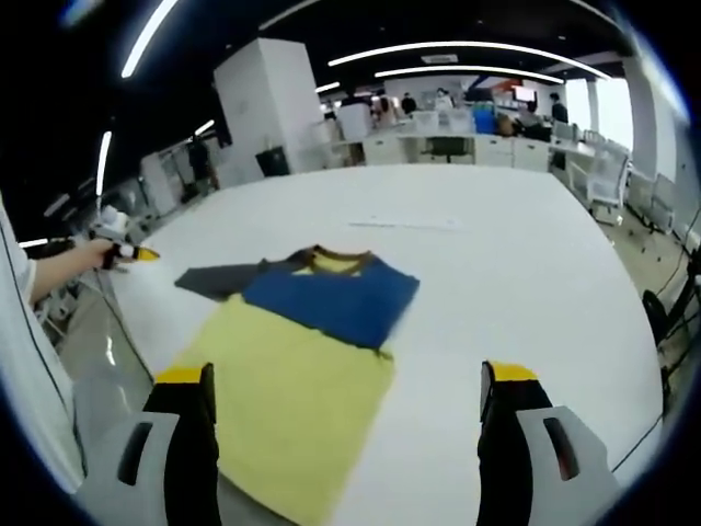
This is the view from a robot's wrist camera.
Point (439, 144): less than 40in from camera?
No.

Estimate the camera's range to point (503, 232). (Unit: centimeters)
43.3cm or so.

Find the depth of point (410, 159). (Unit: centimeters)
Somewhere near 253.3cm.

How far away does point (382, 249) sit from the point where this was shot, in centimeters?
I'd say 48.1cm.

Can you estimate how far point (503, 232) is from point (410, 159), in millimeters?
Straight line: 2446mm.

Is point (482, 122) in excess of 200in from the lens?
No.

